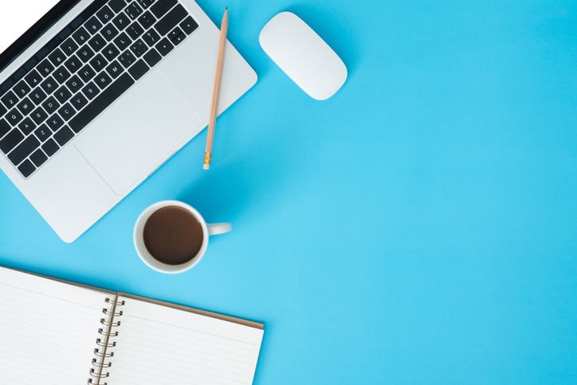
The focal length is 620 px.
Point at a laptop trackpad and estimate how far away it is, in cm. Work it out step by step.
Location: (137, 133)
Edges: (96, 170), (178, 95)
Span in pixels = √((178 − 96)² + (170 − 95)²) = 111 px
True span ≈ 12.9 cm
Depth = focal length × true span / span in pixels = 620 × 12.9 / 111 = 72.1 cm
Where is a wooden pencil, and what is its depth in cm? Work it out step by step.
Location: (217, 89)
Edges: (206, 169), (226, 8)
Span in pixels = √((226 − 206)² + (169 − 8)²) = 162 px
True span ≈ 18.7 cm
Depth = focal length × true span / span in pixels = 620 × 18.7 / 162 = 71.6 cm
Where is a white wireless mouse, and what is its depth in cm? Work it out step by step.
Location: (303, 56)
Edges: (269, 21), (338, 90)
Span in pixels = √((338 − 269)² + (90 − 21)²) = 98 px
True span ≈ 11.2 cm
Depth = focal length × true span / span in pixels = 620 × 11.2 / 98 = 70.9 cm
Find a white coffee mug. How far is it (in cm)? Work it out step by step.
Location: (174, 267)
Edges: (134, 243), (231, 229)
Span in pixels = √((231 − 134)² + (243 − 229)²) = 98 px
True span ≈ 10.8 cm
Depth = focal length × true span / span in pixels = 620 × 10.8 / 98 = 68.3 cm
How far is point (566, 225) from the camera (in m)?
0.762
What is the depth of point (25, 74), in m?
0.699
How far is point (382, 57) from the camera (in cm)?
75.2
